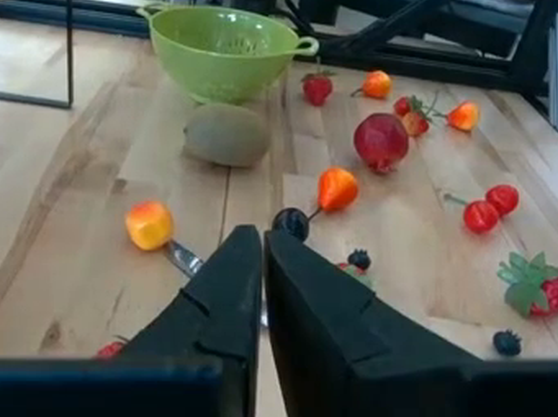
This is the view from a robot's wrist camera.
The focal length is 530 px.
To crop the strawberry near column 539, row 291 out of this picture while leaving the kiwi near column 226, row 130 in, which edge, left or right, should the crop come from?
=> right
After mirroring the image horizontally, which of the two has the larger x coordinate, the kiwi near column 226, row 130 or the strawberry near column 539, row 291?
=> the kiwi
